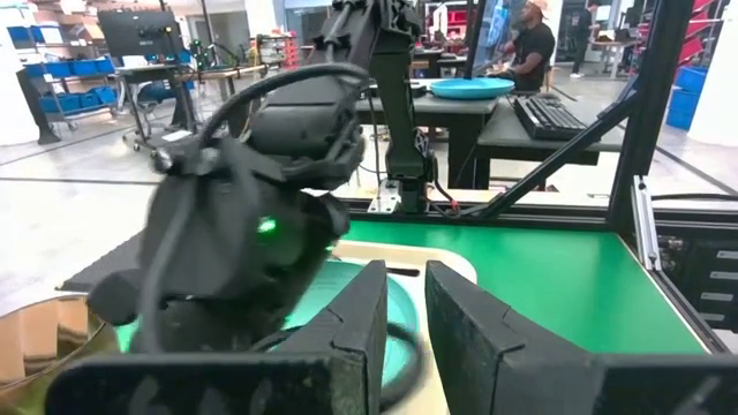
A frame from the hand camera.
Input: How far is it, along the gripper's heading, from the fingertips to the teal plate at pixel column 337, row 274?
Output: ~0.374 meters
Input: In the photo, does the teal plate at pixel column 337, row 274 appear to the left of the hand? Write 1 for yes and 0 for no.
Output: 1
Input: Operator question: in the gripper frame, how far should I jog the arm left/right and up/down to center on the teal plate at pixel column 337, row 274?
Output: 0.062 meters left; 0.213 meters down
